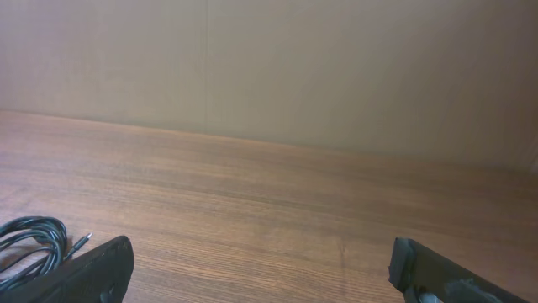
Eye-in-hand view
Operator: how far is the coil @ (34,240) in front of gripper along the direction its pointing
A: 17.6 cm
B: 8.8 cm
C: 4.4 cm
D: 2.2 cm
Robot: A: 17.6 cm
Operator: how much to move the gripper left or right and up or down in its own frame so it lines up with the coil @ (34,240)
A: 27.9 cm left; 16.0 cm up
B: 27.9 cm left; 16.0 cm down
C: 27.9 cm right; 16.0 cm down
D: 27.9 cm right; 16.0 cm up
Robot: B: 27.9 cm left; 16.0 cm down
